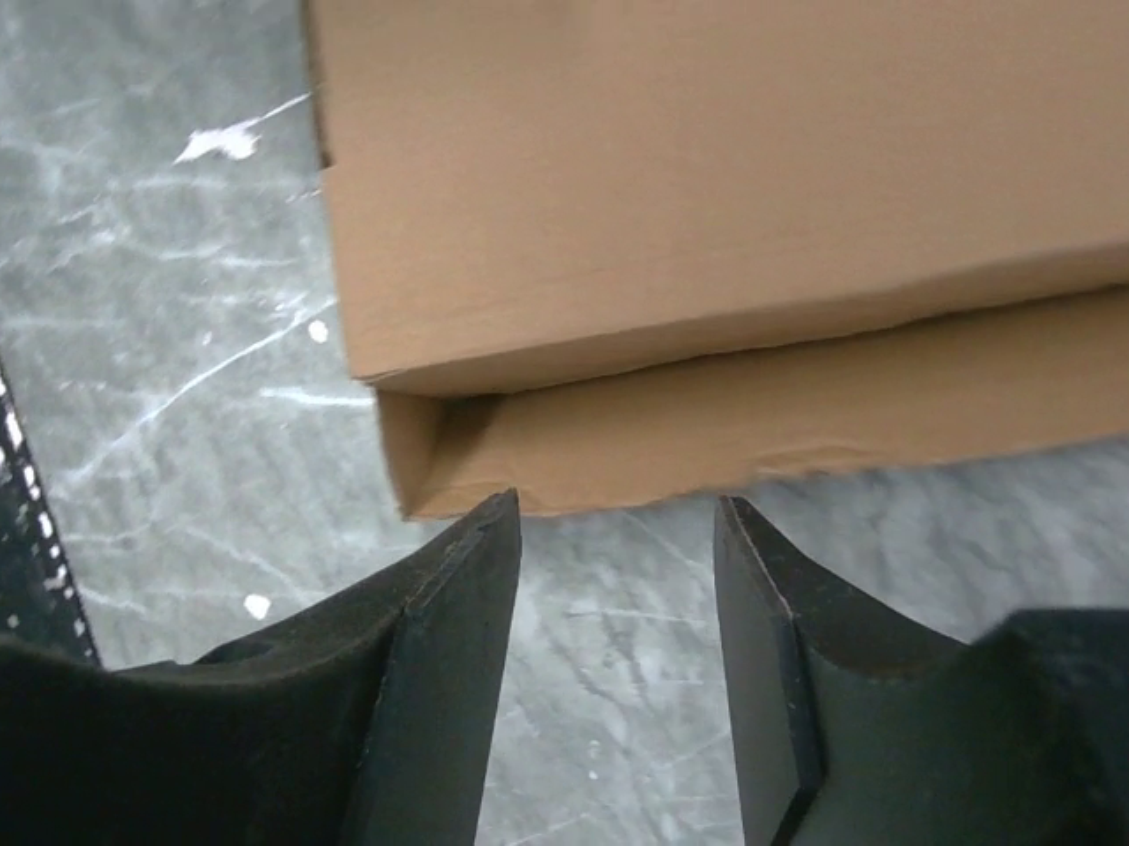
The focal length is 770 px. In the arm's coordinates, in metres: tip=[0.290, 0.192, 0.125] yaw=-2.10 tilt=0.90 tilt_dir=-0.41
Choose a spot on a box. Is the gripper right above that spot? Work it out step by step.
Box: pixel (662, 192)
Going straight down, the gripper lands at: (671, 487)
Offset right in the picture ≈ 0.002 m
Offset up in the picture ≈ 0.079 m
Picture right, in the arm's axes = (cos(yaw), sin(yaw)) = (cos(-2.10), sin(-2.10)) = (-0.505, -0.863)
Picture up, in the arm's axes = (-sin(yaw), cos(yaw)) = (0.863, -0.505)
Move = offset right × picture right + offset up × picture up = 0.002 × (-0.505, -0.863) + 0.079 × (0.863, -0.505) = (0.067, -0.042) m
Goal = tip + move = (0.290, 0.192) + (0.067, -0.042) = (0.357, 0.150) m
Distance to move = √(0.067² + (-0.042)²) = 0.079 m
Lined up (within 0.02 m)? 0.079 ≥ 0.02, so no
